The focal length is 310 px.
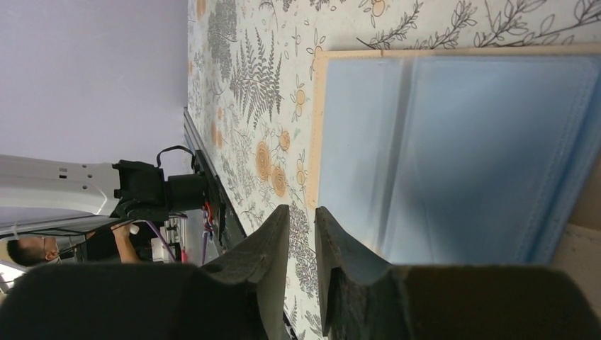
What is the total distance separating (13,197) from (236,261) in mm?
426

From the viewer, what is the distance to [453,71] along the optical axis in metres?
0.115

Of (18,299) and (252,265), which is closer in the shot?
(18,299)

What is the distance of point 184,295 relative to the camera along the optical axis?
3.3 centimetres

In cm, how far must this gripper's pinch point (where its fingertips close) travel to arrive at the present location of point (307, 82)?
10.9

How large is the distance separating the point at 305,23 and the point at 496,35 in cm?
13.8

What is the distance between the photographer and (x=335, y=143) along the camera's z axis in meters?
0.181

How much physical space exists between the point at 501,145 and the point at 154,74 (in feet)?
2.384

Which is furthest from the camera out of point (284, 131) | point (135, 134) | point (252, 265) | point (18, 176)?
point (135, 134)

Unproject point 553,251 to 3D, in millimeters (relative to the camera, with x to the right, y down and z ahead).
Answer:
(73, 23, 88)

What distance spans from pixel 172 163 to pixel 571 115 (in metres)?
0.825

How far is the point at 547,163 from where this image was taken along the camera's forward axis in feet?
0.289

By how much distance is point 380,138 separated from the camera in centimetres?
14.9

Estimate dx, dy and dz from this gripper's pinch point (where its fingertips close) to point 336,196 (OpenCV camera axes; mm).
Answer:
(21, -4, 37)

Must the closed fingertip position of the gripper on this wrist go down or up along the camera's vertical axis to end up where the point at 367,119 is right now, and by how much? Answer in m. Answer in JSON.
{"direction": "up", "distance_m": 0.046}

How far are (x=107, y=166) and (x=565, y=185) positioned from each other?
1.632ft

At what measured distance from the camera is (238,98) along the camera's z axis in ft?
1.180

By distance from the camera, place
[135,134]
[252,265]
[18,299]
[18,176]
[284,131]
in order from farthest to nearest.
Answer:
[135,134] → [18,176] → [284,131] → [252,265] → [18,299]

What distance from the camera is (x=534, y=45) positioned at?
9.6 centimetres

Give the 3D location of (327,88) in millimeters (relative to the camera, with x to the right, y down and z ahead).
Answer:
(15, -51, 185)

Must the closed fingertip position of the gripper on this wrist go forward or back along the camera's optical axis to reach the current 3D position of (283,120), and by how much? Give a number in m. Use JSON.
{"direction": "forward", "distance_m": 0.110}

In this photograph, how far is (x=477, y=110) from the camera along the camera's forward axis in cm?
10.8

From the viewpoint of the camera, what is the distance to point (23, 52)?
560mm

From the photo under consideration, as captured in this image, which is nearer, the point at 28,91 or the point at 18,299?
the point at 18,299

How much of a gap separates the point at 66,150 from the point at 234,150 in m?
0.517

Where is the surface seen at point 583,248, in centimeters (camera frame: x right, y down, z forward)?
(7.5, 2.0, 8.1)
